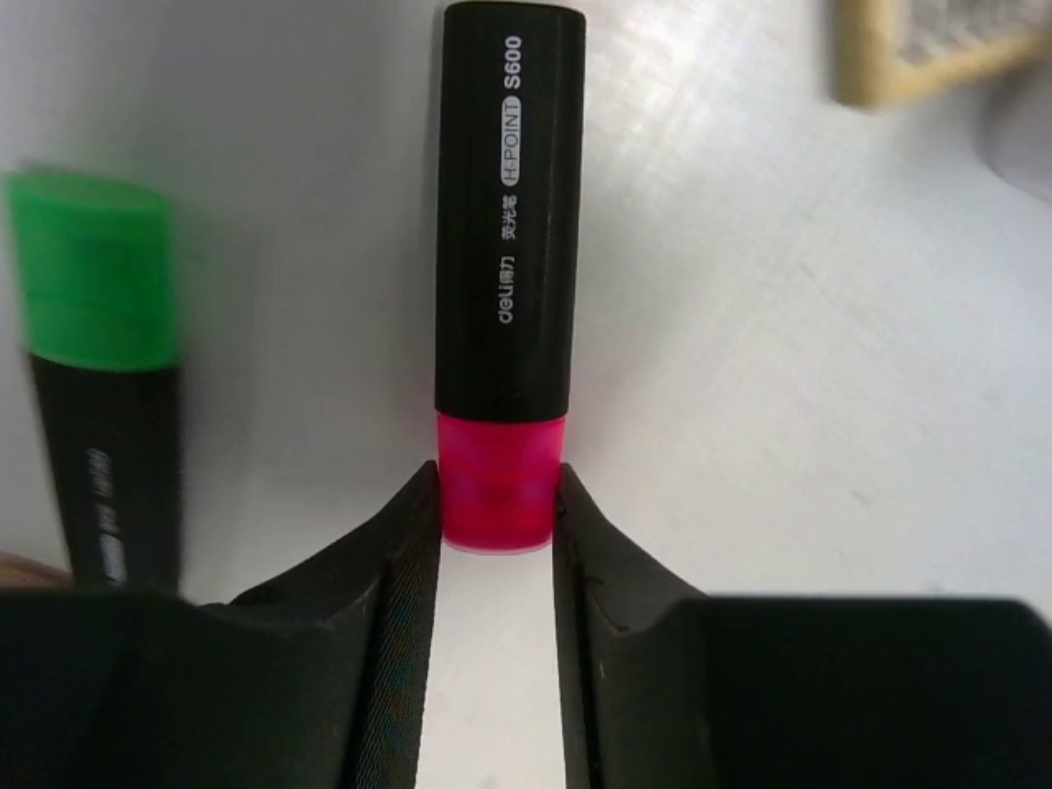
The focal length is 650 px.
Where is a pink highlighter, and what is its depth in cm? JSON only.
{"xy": [513, 56], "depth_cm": 10.3}
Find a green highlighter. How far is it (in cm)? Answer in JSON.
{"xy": [92, 258], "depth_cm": 11.1}
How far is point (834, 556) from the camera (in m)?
0.185
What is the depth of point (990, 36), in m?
0.109
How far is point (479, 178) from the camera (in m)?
0.110
